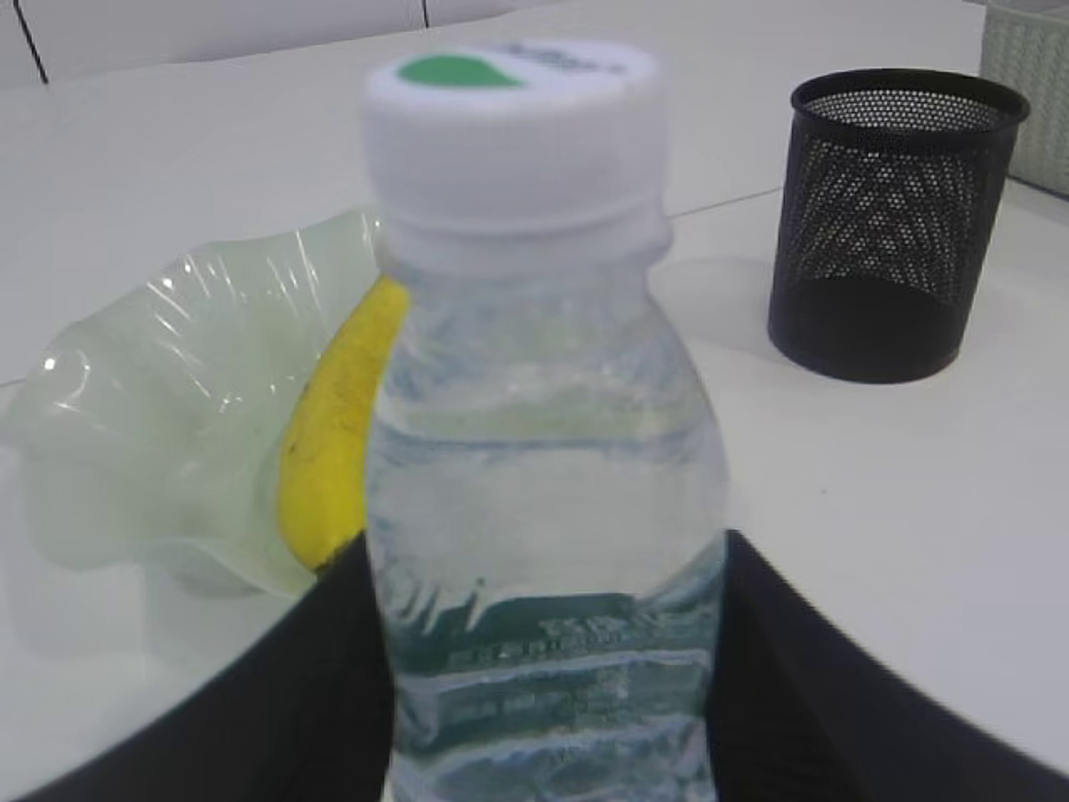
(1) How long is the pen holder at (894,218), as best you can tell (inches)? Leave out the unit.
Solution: 5.1
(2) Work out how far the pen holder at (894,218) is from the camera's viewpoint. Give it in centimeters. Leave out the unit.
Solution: 29.9
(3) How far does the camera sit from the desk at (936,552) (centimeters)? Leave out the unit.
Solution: 26.4
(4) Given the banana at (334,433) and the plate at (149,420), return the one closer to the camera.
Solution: banana
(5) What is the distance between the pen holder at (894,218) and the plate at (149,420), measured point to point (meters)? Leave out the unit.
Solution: 0.280
